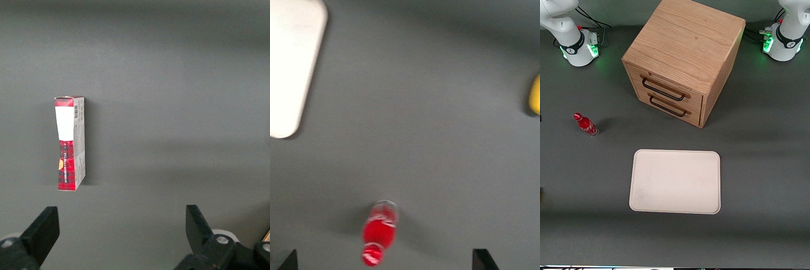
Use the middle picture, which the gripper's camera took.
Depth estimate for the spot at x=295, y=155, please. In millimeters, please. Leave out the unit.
580

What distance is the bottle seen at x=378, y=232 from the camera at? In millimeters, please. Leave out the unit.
457

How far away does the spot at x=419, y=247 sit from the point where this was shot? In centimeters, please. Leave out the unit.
59.6

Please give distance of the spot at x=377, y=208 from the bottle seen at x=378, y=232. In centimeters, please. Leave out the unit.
9.5

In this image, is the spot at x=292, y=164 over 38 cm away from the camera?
yes

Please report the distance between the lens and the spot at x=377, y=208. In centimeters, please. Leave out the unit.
55.0

